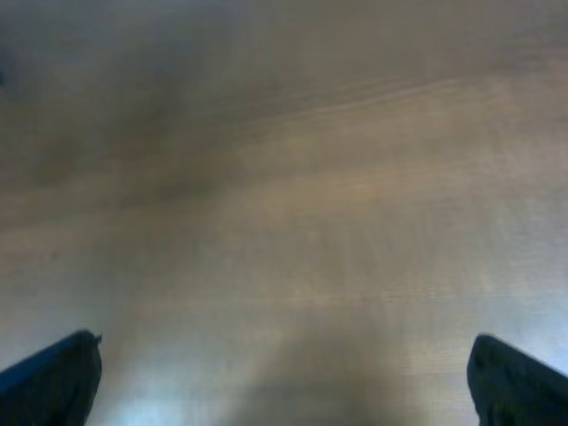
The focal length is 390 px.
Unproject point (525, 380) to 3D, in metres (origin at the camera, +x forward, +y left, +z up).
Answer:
(0.073, -0.046, -0.032)

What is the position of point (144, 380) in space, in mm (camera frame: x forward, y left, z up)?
(395, 144, -173)

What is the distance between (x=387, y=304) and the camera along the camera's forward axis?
1.097ft

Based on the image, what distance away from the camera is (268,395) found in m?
0.354

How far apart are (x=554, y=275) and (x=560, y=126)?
0.122 m

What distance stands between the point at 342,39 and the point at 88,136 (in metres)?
0.321

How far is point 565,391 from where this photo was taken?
0.215 ft

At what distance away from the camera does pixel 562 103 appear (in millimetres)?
316

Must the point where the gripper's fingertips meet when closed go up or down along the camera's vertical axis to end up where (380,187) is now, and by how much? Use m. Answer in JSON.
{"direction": "up", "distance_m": 0.058}

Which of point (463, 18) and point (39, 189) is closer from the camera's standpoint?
point (463, 18)

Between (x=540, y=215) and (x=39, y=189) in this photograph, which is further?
(x=39, y=189)

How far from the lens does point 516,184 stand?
317 millimetres

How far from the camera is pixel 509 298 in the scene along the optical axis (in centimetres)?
30.7

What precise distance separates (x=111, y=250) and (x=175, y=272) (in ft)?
0.289

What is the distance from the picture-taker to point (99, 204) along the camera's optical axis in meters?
0.447

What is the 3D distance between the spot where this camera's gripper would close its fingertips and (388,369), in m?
0.267

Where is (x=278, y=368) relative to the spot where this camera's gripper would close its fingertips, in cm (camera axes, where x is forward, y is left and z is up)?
(26.0, 0.5, -10.9)

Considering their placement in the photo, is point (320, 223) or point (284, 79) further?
point (284, 79)

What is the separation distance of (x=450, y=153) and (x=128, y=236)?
0.342m

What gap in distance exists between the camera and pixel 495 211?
319mm

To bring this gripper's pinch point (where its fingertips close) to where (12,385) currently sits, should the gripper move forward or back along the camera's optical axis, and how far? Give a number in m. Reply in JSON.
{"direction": "back", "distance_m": 0.029}

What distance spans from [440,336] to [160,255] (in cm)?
28.5

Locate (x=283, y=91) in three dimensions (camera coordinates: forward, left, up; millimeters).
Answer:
(396, 1, 125)

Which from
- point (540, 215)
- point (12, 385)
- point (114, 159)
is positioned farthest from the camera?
point (114, 159)

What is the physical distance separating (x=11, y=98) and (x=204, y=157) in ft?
1.066

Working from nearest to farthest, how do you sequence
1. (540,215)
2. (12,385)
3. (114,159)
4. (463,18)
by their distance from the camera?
1. (12,385)
2. (540,215)
3. (463,18)
4. (114,159)

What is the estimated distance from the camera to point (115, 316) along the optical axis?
1.369 feet
